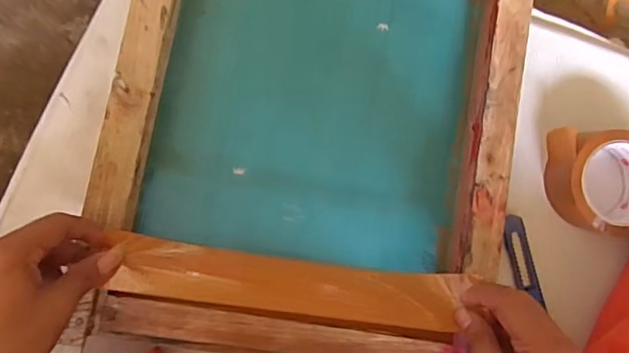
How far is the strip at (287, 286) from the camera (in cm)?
43.3
